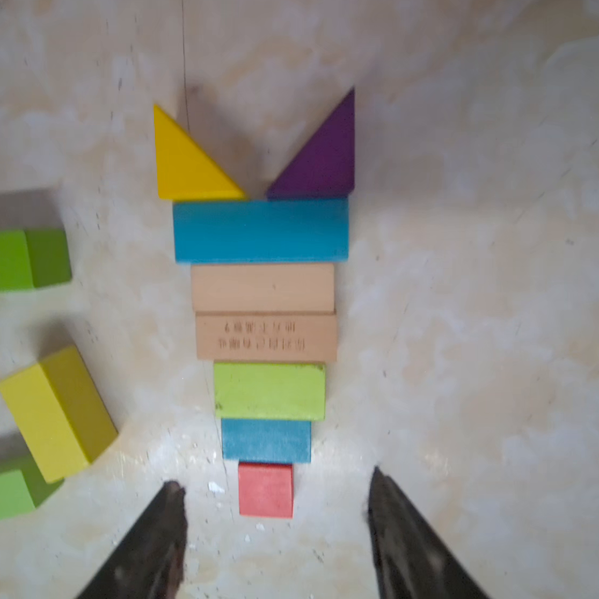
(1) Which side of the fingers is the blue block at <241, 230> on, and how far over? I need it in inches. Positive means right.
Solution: -0.8
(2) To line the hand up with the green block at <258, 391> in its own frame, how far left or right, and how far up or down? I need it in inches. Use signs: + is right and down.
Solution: -0.4, 1.7
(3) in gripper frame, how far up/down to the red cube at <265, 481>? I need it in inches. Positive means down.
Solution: 3.5
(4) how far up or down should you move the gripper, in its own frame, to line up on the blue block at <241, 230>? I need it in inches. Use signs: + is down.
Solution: -1.3
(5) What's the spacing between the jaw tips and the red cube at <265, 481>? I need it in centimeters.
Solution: 11.5
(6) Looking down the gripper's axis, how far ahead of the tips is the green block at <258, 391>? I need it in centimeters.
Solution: 8.9
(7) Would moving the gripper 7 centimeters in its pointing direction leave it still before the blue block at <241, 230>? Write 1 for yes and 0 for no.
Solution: 1
